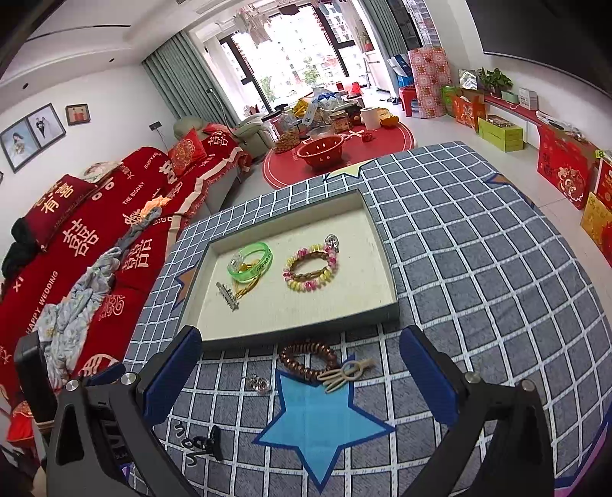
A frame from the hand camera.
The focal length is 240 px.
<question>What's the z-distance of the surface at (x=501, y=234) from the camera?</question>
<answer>Around 0.219 m.</answer>
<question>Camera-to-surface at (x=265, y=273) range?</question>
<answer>0.343 m.</answer>
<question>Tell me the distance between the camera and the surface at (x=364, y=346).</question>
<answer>0.216 m from the camera.</answer>
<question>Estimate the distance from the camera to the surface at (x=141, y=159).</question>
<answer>I'd say 1.704 m.</answer>
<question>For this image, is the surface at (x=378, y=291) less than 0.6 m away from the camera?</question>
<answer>yes</answer>
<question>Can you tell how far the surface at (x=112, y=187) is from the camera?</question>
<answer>It's 1.349 m away.</answer>
